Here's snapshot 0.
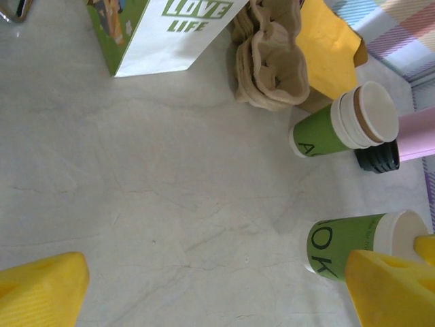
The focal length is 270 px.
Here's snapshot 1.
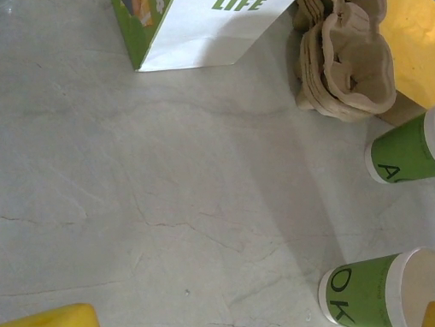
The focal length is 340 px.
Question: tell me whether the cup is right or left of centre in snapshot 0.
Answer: right

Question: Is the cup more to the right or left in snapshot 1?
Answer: right

